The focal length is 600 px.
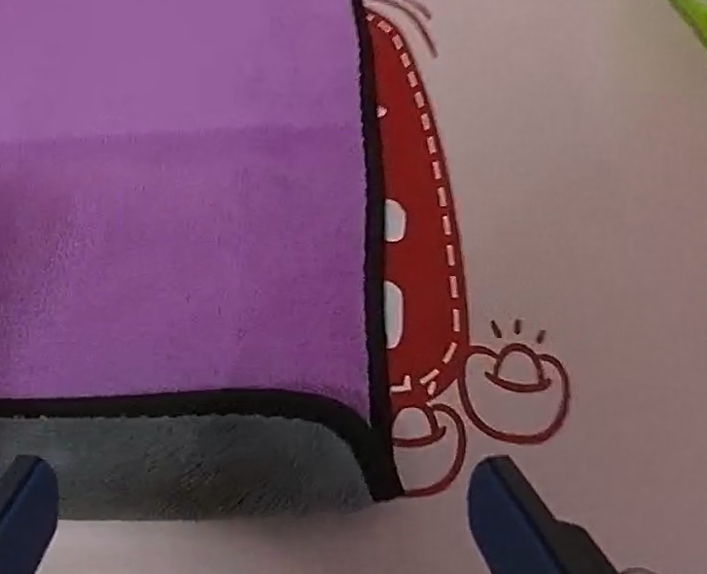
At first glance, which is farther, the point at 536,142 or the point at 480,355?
the point at 536,142

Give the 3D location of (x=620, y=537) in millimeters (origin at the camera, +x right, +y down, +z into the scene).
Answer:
(100, 88, 186)

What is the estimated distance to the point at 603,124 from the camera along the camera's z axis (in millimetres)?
265

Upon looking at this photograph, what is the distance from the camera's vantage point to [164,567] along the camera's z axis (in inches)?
6.74

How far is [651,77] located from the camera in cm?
28.6

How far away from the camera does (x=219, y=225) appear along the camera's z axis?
0.22 m

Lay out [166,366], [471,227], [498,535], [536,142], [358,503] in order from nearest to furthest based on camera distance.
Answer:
[498,535] < [358,503] < [166,366] < [471,227] < [536,142]

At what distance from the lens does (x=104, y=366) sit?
0.639 ft

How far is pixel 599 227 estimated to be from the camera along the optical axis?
24.0 centimetres

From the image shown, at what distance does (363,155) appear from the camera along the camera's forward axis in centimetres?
24.3

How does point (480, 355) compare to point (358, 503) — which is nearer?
point (358, 503)

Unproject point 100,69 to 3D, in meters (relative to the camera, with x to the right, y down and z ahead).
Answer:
(-0.119, -0.107, 0.255)

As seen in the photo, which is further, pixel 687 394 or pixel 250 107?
pixel 250 107

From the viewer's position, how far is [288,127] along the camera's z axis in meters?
0.24

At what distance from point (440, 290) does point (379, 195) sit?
45 millimetres

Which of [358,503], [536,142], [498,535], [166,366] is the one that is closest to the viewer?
[498,535]

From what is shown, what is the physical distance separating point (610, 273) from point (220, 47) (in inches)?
8.00

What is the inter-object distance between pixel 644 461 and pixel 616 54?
0.21 meters

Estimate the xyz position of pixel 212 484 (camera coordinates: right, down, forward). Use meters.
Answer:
(-0.041, 0.060, 0.168)

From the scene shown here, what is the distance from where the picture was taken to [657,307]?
226 millimetres

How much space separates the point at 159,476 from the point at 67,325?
71 mm

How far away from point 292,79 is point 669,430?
21.8cm

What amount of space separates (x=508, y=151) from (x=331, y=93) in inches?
3.23
